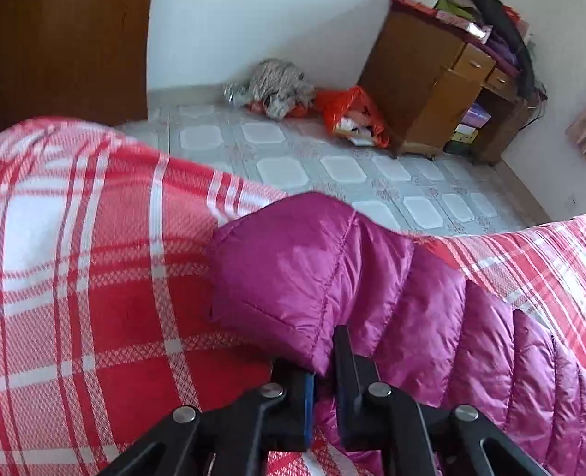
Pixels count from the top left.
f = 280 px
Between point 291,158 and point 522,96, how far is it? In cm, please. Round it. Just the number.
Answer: 141
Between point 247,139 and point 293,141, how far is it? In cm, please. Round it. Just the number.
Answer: 20
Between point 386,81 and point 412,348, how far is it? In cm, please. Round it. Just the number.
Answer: 155
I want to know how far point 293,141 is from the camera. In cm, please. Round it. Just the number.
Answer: 120
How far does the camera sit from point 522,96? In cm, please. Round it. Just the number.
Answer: 109
